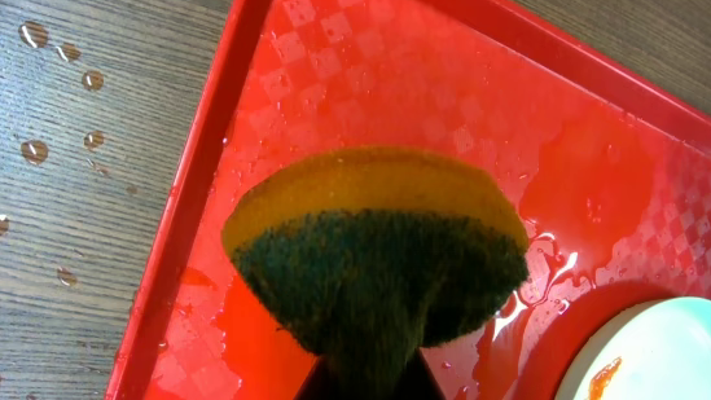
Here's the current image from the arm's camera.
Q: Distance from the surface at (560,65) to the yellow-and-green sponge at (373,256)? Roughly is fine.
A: roughly 21 cm
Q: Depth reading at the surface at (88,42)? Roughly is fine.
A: 17 cm, roughly.
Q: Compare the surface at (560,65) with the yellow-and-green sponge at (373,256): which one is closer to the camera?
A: That would be the yellow-and-green sponge at (373,256).
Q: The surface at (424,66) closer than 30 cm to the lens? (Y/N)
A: Y
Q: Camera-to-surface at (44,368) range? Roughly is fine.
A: Somewhere near 17 cm.
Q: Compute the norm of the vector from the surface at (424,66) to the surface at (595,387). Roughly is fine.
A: Close to 22 cm.
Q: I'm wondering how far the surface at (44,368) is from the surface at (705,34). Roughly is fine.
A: 42 cm or so.
